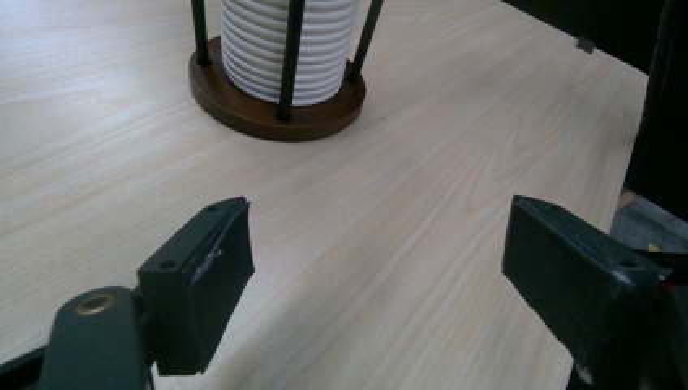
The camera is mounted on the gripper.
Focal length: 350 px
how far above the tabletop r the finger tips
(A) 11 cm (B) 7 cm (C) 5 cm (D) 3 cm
C

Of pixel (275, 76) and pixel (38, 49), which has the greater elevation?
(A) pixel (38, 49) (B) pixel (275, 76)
B

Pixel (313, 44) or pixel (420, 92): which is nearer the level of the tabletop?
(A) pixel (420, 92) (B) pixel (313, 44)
A

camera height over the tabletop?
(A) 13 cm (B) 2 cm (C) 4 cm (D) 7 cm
A

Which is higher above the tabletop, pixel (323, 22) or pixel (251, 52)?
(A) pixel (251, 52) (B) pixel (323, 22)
B

